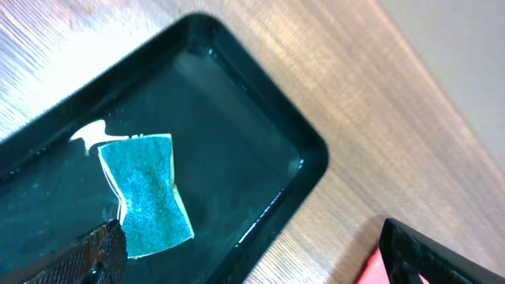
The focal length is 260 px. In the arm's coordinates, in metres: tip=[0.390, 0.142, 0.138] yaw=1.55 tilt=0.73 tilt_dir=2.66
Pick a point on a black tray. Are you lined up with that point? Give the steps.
Black tray: at (190, 90)
Where the gripper would land if lowered straight down: (191, 207)
Error right in the image ≈ -0.007 m
Error up in the image ≈ 0.109 m
Image right, in the arm's axes = (cos(yaw), sin(yaw)) = (cos(1.55), sin(1.55)) = (0.021, 1.000)
Image up, in the arm's axes = (-sin(yaw), cos(yaw)) = (-1.000, 0.021)
Move = error right · image right + error up · image up = -0.007 · (0.021, 1.000) + 0.109 · (-1.000, 0.021) = (-0.109, -0.005) m
Target = tip + move = (0.390, 0.142) + (-0.109, -0.005) = (0.281, 0.137) m
Length of the move = √((-0.109)² + (-0.005)²) = 0.109 m
Lined up (within 0.02 m)? 0.109 ≥ 0.02, so no
